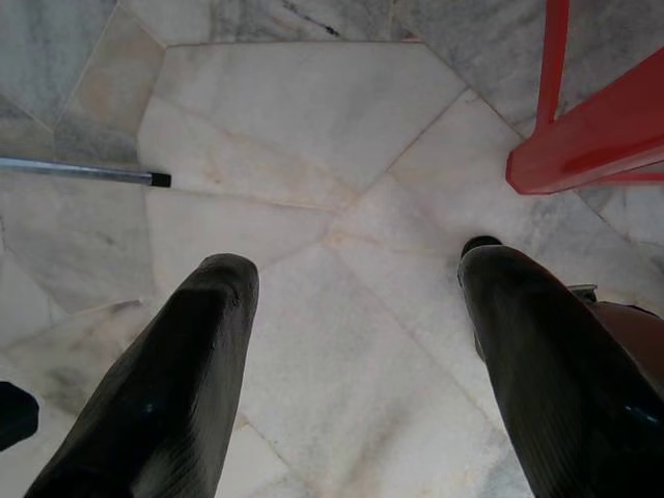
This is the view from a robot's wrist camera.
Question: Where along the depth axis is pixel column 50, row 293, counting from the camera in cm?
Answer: 77.8

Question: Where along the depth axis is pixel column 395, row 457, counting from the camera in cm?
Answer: 67.5

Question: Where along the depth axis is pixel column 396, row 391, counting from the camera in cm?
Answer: 66.3

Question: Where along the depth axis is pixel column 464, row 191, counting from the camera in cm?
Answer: 61.9

